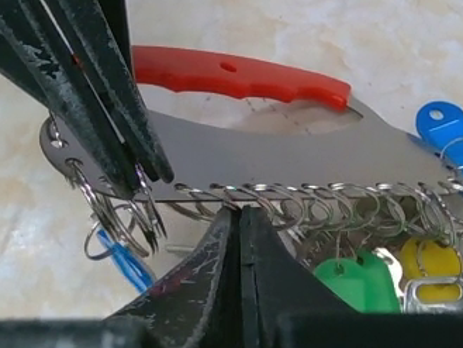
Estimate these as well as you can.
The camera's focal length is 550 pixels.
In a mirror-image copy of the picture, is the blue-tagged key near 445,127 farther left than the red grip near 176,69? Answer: yes
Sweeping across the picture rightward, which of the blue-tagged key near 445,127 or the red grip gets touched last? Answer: the blue-tagged key
